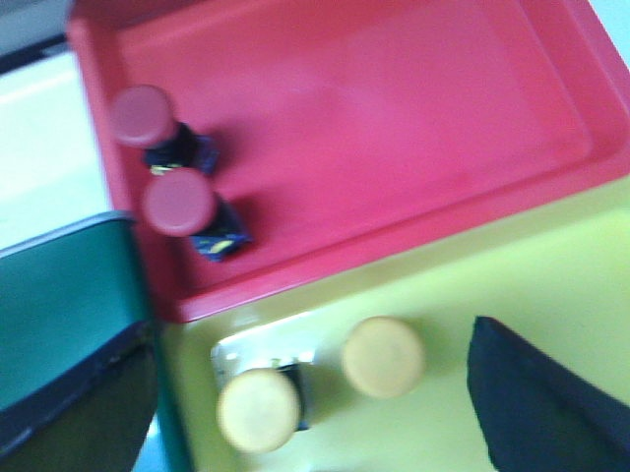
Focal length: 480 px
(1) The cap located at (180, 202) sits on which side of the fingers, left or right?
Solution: left
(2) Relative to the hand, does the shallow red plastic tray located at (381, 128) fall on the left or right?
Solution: right
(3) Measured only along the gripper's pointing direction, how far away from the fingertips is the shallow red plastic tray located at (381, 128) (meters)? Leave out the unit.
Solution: 0.241
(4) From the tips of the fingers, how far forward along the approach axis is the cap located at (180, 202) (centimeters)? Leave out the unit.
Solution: 14.5
